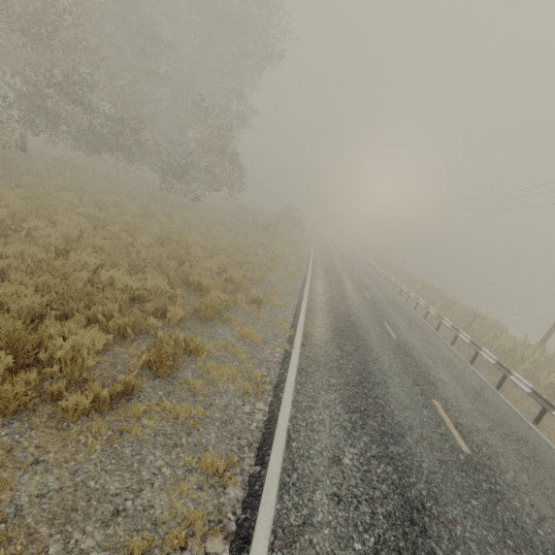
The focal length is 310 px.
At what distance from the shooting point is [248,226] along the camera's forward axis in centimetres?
2959

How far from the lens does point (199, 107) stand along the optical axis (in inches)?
889

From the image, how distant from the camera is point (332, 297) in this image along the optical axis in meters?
14.3

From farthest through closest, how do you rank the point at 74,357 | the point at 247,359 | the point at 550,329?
1. the point at 550,329
2. the point at 247,359
3. the point at 74,357

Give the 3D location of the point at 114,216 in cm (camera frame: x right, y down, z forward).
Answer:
(-636, -234, 1241)

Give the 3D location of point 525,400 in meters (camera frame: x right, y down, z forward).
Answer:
(9.13, 4.53, 11.01)

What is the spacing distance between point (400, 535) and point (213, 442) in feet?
8.36

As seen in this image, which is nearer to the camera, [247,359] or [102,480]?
[102,480]

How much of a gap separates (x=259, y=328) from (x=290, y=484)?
4.84 metres

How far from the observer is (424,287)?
89.1 ft

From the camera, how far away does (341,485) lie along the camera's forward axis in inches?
158

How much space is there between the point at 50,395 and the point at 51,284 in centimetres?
253

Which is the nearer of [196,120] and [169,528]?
[169,528]

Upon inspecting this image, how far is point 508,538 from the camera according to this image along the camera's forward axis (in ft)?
13.4

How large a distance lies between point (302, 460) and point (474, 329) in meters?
16.2

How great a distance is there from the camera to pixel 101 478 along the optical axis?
327 centimetres

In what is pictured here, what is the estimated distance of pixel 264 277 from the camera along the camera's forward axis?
13.9 m

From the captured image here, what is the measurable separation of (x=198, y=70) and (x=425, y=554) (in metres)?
30.8

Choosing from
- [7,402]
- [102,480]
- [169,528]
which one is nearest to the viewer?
[169,528]

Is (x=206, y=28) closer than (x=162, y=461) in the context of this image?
No

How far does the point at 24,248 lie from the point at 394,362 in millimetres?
9857

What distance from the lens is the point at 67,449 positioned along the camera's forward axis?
3444 mm

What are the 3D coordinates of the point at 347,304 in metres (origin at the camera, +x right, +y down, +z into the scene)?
(3.23, 1.24, 14.00)
